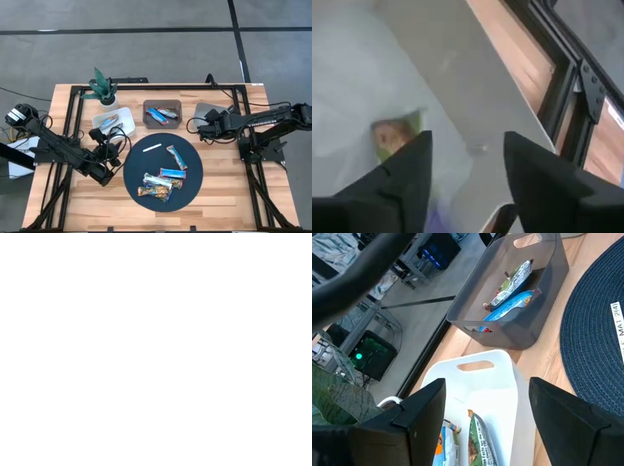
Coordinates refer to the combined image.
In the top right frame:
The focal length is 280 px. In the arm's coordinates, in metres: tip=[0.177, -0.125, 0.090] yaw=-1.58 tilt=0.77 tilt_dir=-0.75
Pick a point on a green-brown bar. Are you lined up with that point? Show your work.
Green-brown bar: at (393, 134)
Going straight down, the gripper lands at: (374, 142)
Error right in the picture ≈ 0.014 m
Error up in the picture ≈ 0.006 m
Picture right, in the arm's axes = (cos(yaw), sin(yaw)) = (cos(-1.58), sin(-1.58)) = (-0.009, -1.000)
Picture up, in the arm's axes = (-sin(yaw), cos(yaw)) = (1.000, -0.009)
Move = error right · picture right + error up · picture up = 0.014 · (-0.009, -1.000) + 0.006 · (1.000, -0.009) = (0.006, -0.014) m
Target = tip + move = (0.177, -0.125) + (0.006, -0.014) = (0.183, -0.139) m
Length of the move = √(0.006² + (-0.014)²) = 0.015 m
Lined up (within 0.02 m)? 0.015 < 0.02, so yes
